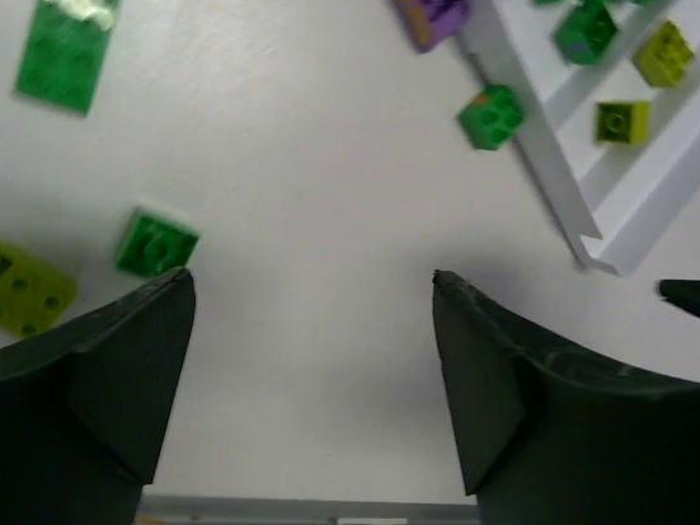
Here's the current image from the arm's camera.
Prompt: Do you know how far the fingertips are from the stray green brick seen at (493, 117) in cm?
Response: 23 cm

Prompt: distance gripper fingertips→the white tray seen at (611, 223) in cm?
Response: 39 cm

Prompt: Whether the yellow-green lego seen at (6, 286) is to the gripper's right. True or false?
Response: false

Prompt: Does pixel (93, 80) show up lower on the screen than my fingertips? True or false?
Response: false

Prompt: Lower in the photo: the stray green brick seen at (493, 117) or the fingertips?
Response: the fingertips

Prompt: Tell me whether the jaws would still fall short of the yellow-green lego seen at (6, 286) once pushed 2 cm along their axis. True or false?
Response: true

